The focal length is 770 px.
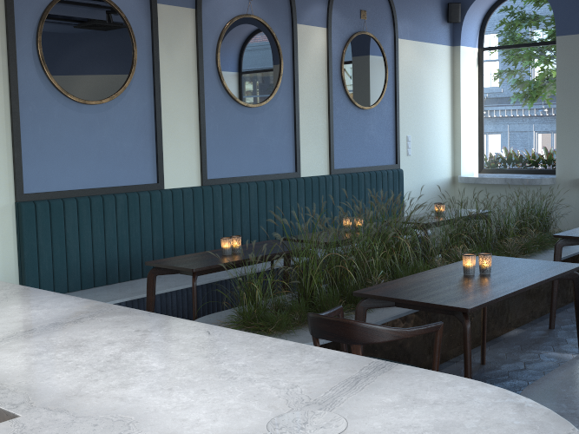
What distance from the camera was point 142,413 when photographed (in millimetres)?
1411

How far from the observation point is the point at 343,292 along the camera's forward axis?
4905 mm

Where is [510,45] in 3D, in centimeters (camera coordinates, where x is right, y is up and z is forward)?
(288, 223, 982)

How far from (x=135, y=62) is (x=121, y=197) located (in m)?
1.09

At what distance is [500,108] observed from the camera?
10.0 metres

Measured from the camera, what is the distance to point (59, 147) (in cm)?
578

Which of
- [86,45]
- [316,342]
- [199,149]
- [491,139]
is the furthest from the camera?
[491,139]

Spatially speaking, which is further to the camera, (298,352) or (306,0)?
(306,0)

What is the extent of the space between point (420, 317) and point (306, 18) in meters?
3.87

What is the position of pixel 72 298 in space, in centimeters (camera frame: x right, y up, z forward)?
(-67, -25, 244)

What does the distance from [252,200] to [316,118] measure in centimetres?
130

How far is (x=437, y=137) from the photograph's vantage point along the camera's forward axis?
382 inches

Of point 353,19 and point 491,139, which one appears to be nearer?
point 353,19

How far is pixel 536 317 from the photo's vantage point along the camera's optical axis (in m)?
6.37

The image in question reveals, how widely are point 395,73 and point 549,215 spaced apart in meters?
2.70

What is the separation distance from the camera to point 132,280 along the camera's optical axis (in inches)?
245

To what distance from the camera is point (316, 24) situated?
7.84m

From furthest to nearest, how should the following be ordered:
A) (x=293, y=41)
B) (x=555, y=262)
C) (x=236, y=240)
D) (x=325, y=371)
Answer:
(x=293, y=41) > (x=236, y=240) > (x=555, y=262) > (x=325, y=371)

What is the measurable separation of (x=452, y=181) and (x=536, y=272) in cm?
568

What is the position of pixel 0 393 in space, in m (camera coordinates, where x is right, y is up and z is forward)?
(-0.56, -0.34, 1.55)

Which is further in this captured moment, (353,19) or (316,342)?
(353,19)

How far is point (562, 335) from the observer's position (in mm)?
5846

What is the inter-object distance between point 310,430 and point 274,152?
21.2 ft
